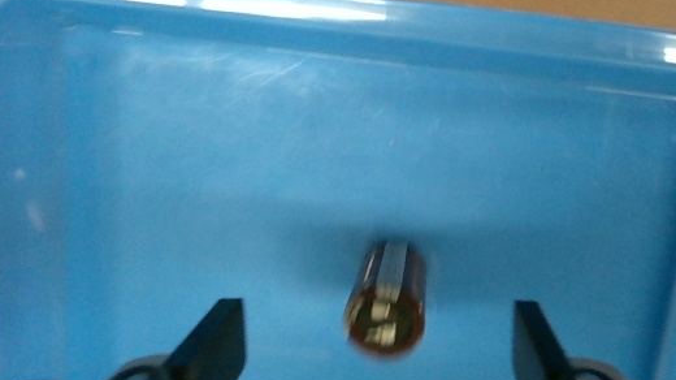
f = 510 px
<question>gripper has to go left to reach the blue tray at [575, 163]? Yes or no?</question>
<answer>No</answer>
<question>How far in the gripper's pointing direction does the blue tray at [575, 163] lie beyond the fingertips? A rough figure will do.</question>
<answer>0.05 m from the fingertips.</answer>
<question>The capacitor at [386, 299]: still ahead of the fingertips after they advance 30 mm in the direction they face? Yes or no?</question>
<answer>No</answer>
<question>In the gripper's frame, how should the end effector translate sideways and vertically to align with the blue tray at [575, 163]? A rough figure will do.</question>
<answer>The gripper should go 0.08 m to the right and 0.05 m up.</answer>
